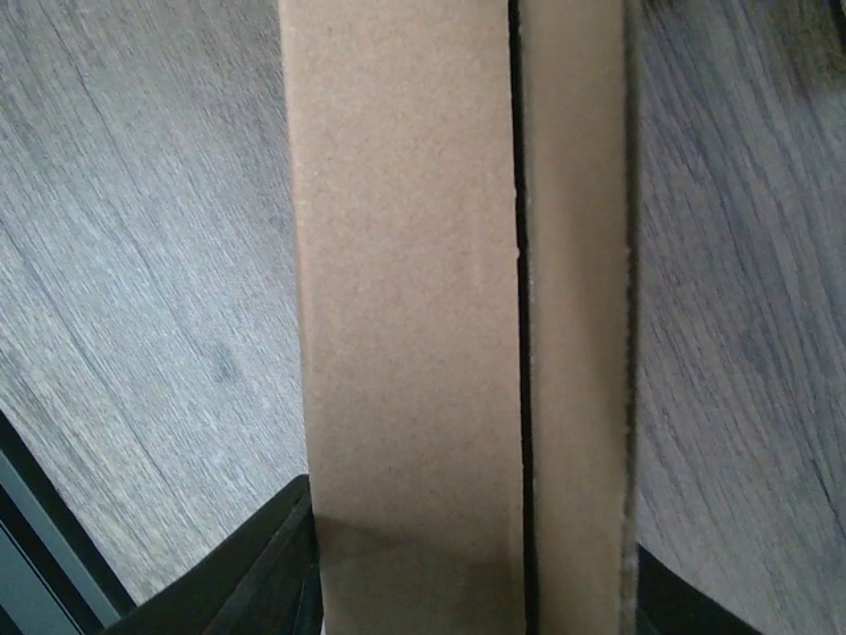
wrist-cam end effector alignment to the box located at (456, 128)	right: 3 mm, up: 65 mm
